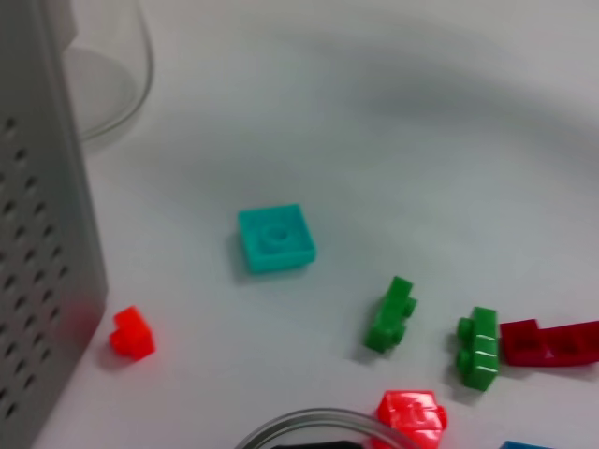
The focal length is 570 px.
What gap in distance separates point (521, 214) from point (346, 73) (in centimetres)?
15.7

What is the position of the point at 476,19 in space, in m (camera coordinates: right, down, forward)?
(0.148, -0.169, 0.466)

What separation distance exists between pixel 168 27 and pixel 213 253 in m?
0.219

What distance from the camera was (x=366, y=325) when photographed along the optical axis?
0.257m

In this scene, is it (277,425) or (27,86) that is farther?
(277,425)

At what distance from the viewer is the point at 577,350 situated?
0.807ft

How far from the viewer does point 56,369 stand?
8.07 inches

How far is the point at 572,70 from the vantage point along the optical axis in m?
0.421

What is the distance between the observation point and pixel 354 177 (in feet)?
1.067

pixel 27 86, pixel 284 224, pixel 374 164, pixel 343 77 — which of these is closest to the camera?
pixel 27 86

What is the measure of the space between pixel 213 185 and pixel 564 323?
188 mm

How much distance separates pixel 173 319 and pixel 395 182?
148 millimetres

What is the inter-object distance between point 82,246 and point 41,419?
0.208 feet

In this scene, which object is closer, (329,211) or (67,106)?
(67,106)

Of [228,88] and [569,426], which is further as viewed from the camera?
[228,88]

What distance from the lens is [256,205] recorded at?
0.304 metres

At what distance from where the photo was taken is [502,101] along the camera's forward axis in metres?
0.387

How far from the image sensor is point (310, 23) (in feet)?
1.444

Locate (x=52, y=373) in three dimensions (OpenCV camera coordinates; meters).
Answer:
(-0.085, 0.051, 0.202)

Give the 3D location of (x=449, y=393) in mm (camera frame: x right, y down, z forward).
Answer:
(65, 69, 238)

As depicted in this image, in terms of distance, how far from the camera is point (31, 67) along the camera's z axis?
148 mm

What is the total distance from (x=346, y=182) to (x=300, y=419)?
142 millimetres

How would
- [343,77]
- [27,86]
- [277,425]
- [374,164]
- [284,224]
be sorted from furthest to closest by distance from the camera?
1. [343,77]
2. [374,164]
3. [284,224]
4. [277,425]
5. [27,86]
